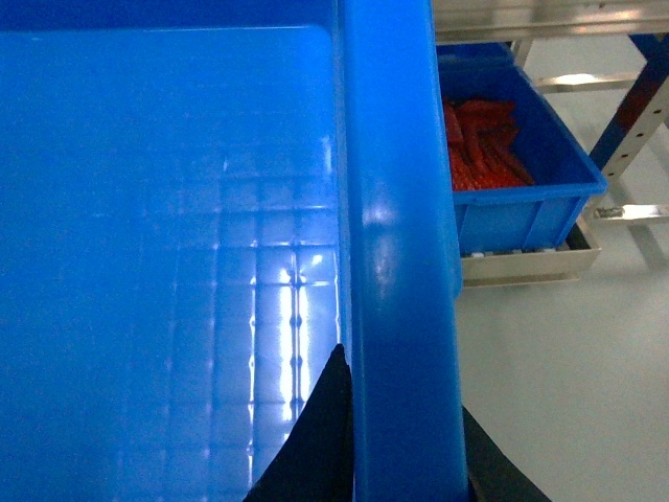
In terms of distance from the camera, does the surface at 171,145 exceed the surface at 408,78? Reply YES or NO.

YES.

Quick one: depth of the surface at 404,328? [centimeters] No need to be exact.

7

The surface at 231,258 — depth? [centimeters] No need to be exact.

23

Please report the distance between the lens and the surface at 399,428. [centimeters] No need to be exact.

6

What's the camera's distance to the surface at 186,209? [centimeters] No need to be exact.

24

